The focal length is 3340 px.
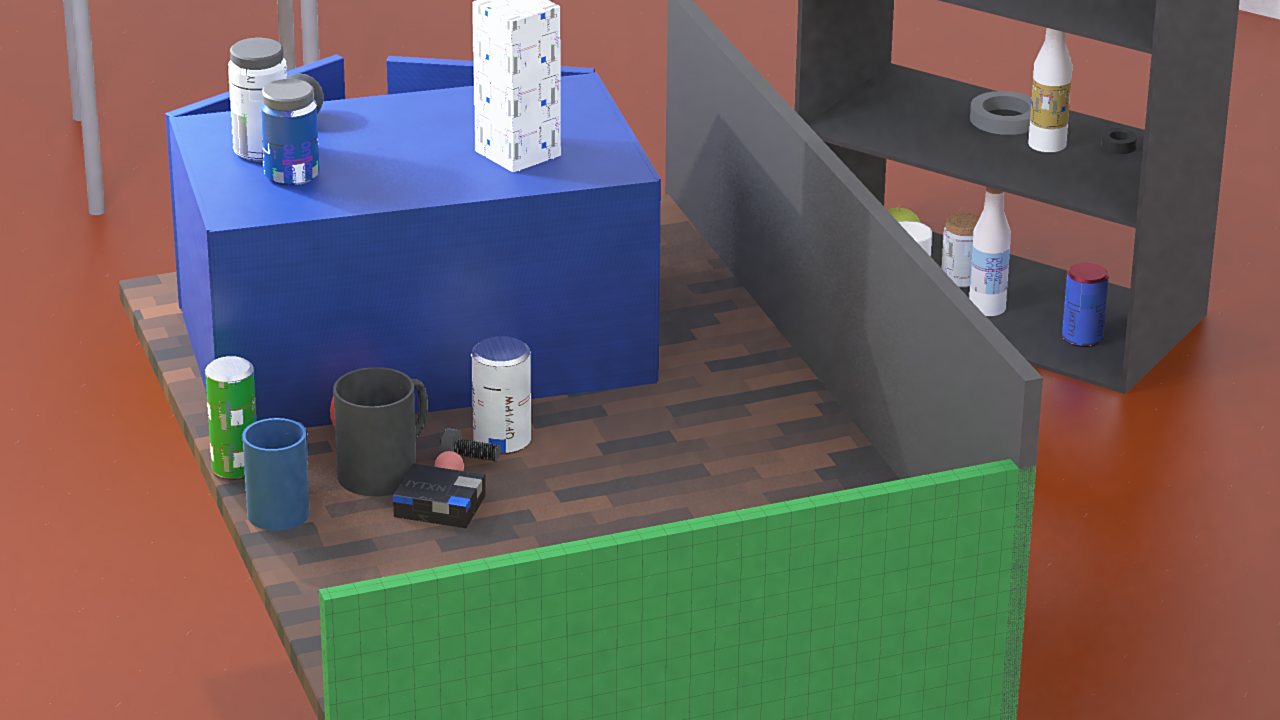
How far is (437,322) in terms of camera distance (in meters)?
3.834

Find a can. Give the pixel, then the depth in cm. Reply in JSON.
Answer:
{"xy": [229, 413], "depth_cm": 370.9}

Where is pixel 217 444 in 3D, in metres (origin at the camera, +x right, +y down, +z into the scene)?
(-0.472, 0.094, 3.734)

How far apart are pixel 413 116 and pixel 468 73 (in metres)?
0.158

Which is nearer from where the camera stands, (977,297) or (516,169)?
(516,169)

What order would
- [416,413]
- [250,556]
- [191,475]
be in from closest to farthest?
[250,556] → [416,413] → [191,475]

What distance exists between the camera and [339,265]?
148.22 inches

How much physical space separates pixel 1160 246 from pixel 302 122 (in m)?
1.848

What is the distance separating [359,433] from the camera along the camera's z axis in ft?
12.107

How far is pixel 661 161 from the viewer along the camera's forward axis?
592.5 cm

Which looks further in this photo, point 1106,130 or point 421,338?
point 1106,130

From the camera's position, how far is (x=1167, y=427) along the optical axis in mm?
5138

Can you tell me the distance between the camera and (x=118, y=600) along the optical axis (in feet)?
15.430

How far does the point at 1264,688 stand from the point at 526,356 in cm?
132.5

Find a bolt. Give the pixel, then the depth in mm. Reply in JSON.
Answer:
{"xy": [467, 447], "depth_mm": 3775}

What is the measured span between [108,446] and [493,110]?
1455 mm

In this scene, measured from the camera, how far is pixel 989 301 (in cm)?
541.2

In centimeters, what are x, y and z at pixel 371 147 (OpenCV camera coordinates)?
(-31.2, -24.7, 388.9)

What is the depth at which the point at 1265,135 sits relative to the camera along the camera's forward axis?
6035 millimetres
